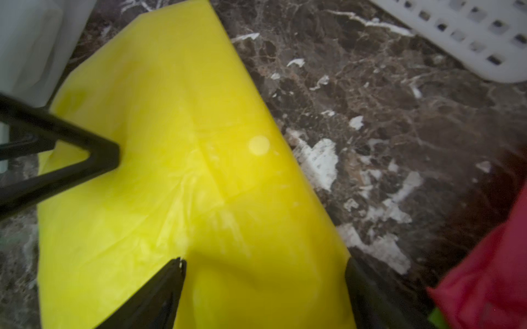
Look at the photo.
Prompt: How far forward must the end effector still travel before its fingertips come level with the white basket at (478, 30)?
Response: 50 millimeters.

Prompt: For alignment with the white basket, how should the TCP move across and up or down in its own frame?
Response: Right: 109 millimeters; up: 103 millimeters.

